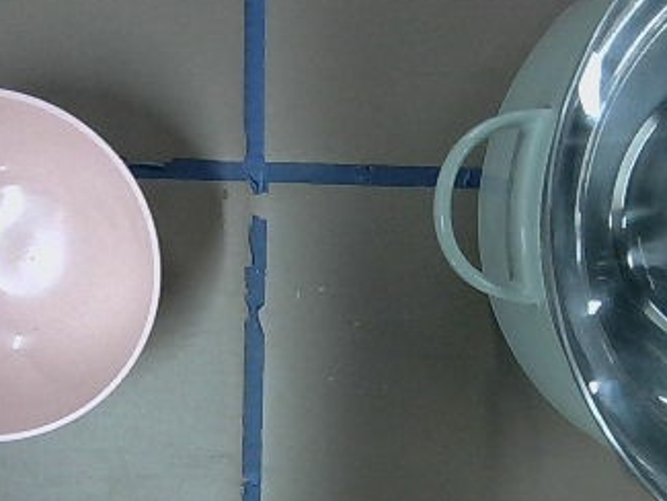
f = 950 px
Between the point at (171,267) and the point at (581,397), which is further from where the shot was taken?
The point at (171,267) is the more distant one.
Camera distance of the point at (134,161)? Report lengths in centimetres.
Looks like 46.3 centimetres.
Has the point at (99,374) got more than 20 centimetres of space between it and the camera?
Yep.
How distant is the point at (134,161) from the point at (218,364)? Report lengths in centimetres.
I get 10.6 centimetres.
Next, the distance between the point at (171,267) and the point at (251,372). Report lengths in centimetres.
Straight line: 6.5 centimetres.
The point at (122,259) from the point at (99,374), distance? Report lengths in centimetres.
Roughly 5.6 centimetres.
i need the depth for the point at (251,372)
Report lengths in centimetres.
I'd say 47.0 centimetres.
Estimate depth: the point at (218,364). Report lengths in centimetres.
47.0 centimetres or so.
